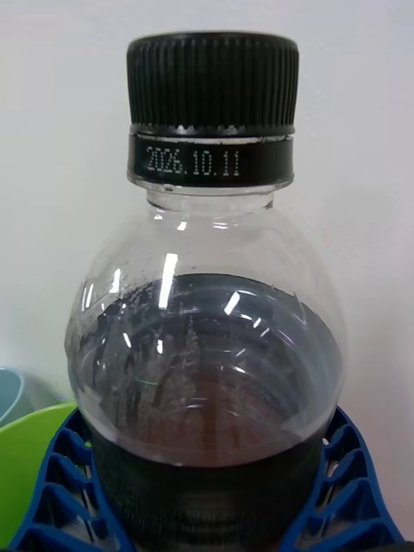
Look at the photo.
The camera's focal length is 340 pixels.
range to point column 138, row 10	19.5 centimeters
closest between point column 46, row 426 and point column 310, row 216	point column 310, row 216
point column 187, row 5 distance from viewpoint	18.4 centimeters
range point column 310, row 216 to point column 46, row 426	30.7 centimeters
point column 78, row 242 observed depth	28.7 centimeters
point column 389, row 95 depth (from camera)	16.8 centimeters
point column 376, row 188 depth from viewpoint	18.5 centimeters
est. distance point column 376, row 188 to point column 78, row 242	22.6 centimeters
